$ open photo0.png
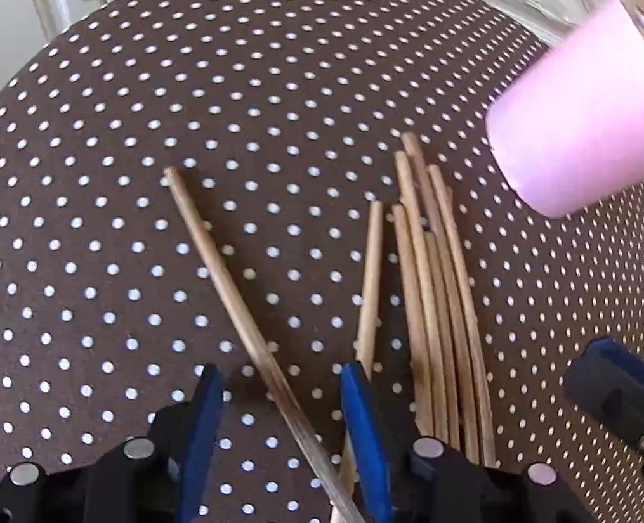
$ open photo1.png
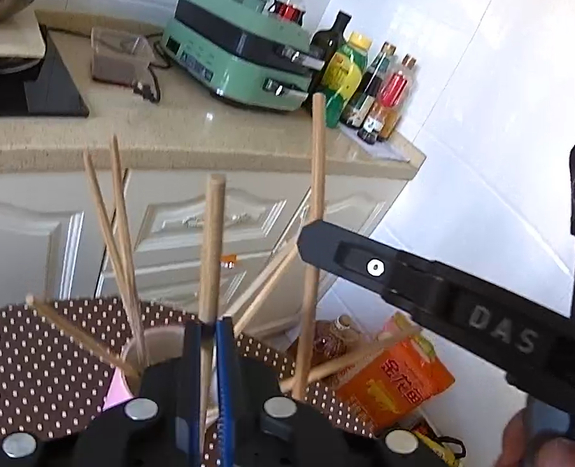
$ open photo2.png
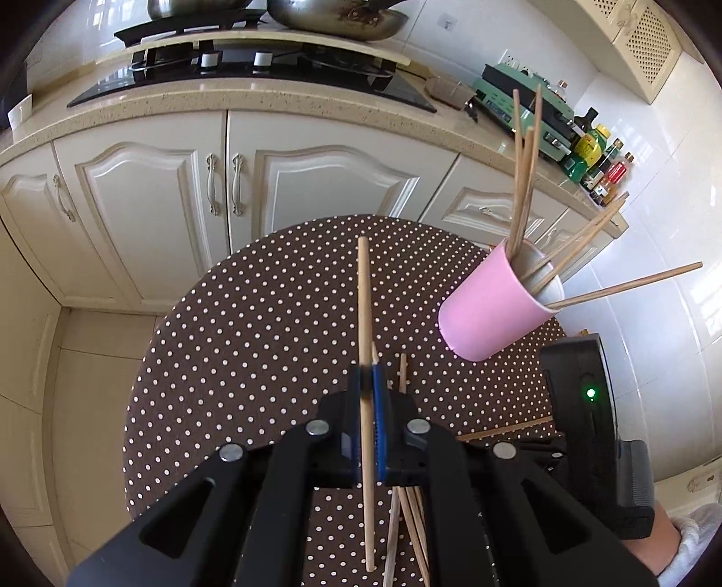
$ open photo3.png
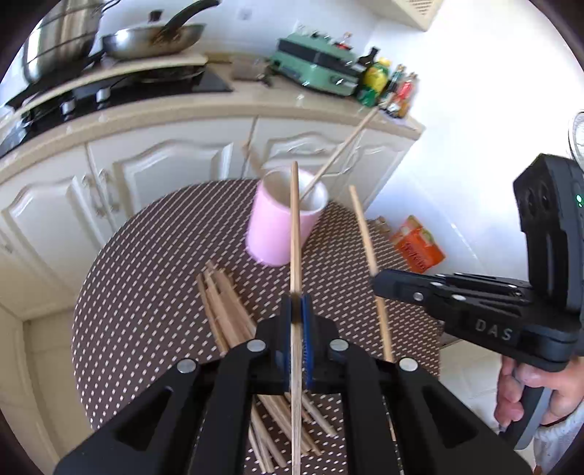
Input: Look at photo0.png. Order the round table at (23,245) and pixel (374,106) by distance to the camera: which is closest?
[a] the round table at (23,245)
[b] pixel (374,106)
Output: [a] the round table at (23,245)
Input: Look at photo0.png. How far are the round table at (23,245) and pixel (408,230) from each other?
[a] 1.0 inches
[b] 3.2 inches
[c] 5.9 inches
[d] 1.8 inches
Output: [c] 5.9 inches
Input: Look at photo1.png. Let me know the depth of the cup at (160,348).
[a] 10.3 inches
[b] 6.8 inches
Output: [a] 10.3 inches
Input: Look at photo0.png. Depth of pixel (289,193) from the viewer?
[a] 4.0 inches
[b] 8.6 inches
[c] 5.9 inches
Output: [c] 5.9 inches
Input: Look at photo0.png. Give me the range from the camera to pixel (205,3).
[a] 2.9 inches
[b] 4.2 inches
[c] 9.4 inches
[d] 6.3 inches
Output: [d] 6.3 inches
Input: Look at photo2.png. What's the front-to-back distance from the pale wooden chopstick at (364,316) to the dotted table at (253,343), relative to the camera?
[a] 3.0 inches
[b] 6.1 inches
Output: [a] 3.0 inches
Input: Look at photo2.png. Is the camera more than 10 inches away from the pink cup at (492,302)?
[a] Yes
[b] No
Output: [b] No
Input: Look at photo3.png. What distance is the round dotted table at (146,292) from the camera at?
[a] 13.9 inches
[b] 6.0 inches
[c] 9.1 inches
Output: [c] 9.1 inches
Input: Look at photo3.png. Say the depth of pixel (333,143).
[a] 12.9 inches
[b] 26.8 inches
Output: [b] 26.8 inches
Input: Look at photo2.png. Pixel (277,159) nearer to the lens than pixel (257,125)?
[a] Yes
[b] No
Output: [b] No
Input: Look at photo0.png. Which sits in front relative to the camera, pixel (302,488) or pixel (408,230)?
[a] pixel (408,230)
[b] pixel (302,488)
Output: [b] pixel (302,488)
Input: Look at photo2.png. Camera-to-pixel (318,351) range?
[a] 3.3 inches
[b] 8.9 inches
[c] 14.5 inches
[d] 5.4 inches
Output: [b] 8.9 inches
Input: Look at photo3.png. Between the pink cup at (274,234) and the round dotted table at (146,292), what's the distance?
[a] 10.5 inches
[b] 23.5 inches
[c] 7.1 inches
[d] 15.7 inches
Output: [c] 7.1 inches
